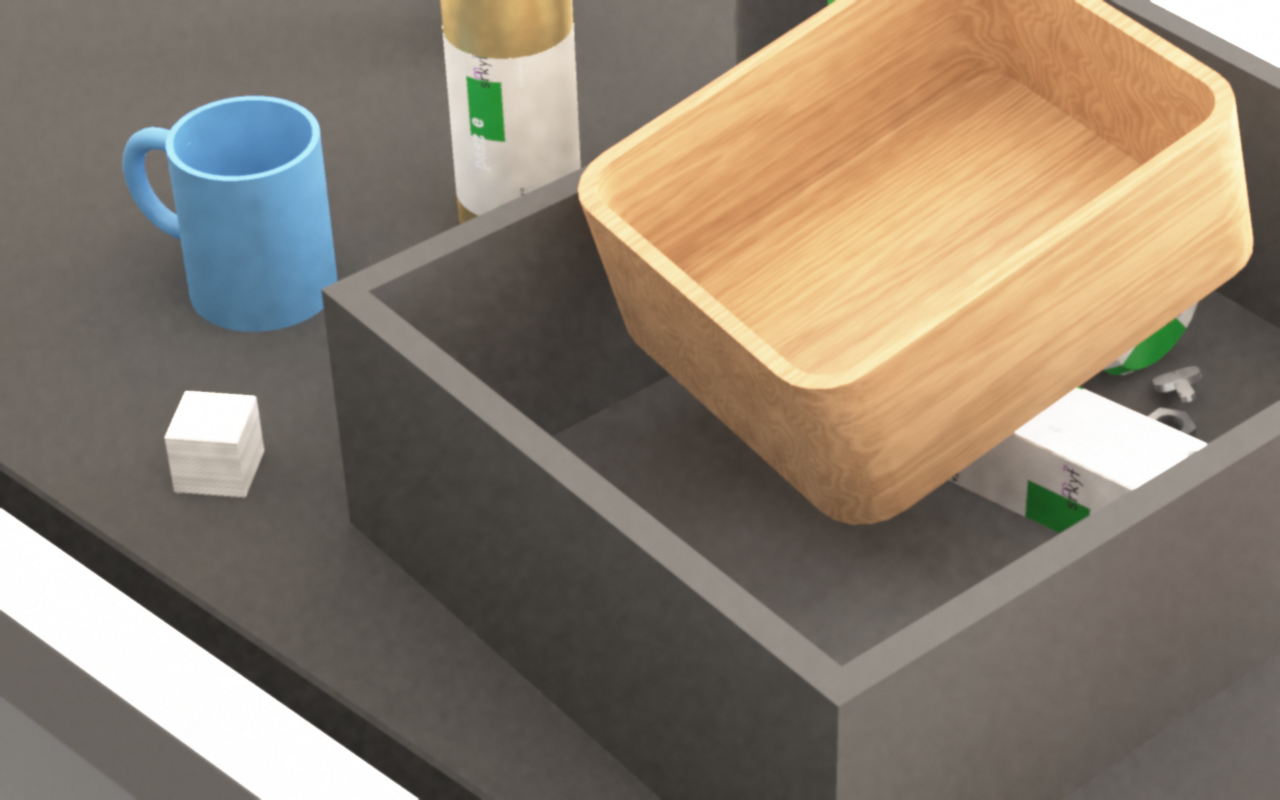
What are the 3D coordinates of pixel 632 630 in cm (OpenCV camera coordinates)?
(-0.3, 8.2, 98.6)

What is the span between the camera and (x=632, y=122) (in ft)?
4.544

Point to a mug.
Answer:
[244, 222]

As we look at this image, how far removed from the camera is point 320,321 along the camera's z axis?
1.263 metres

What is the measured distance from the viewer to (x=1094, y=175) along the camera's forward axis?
112.8 centimetres

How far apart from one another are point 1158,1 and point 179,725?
1.494 m

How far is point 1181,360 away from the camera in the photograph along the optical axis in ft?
3.993

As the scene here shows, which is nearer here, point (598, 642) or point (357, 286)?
point (598, 642)

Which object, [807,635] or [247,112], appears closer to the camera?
[807,635]

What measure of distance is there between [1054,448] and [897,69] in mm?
175

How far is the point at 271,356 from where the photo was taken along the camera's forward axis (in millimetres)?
1243

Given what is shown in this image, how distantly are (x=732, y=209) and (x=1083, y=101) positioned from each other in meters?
0.150

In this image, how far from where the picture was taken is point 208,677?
7.714 ft

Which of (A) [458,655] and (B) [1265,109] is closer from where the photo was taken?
(A) [458,655]

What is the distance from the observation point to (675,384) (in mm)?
1214

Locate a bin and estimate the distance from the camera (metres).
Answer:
[908,212], 1.141 metres

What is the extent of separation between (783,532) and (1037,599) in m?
0.211

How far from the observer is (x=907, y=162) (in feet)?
3.810

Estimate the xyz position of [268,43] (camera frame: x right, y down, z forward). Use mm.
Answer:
(-195, -187, 1455)
